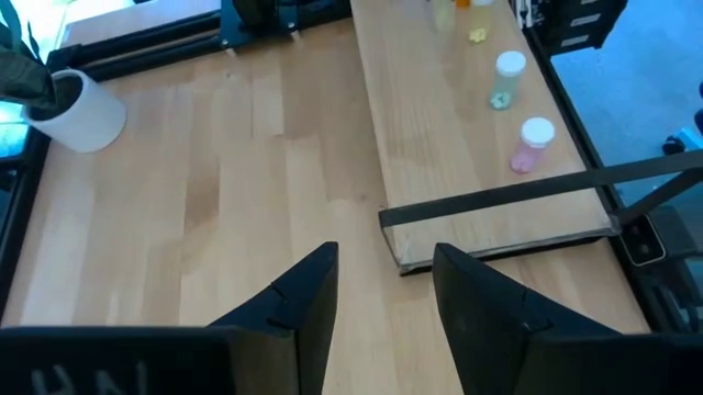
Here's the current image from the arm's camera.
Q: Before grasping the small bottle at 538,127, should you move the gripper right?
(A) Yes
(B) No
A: A
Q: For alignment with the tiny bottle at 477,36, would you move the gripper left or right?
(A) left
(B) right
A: B
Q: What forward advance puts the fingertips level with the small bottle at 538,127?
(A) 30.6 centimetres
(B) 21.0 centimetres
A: B
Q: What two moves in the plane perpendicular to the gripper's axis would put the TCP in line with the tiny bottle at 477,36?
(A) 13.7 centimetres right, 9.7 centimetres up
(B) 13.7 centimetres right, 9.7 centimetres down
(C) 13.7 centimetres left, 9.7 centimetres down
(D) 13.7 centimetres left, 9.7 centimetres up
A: A
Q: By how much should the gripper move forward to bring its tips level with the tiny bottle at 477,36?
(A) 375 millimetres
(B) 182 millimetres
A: A
